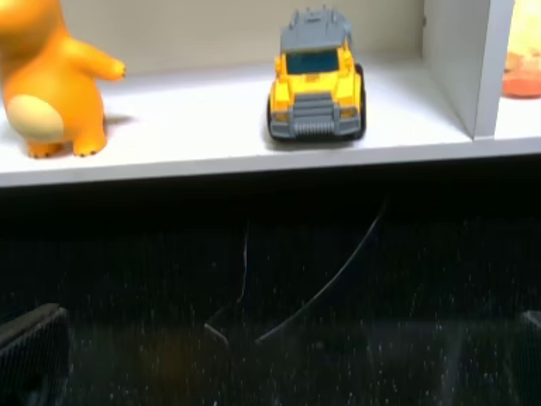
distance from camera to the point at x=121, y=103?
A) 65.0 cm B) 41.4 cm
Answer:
B
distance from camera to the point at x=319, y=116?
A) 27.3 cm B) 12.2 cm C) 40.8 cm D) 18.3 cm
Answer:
A
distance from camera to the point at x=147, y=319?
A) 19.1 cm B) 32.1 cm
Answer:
B
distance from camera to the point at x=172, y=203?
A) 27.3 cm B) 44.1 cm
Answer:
B
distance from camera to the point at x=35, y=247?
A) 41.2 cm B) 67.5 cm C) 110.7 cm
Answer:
A
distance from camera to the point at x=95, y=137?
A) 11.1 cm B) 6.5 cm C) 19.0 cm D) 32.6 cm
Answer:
D
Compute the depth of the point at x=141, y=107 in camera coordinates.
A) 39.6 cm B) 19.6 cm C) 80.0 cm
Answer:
A
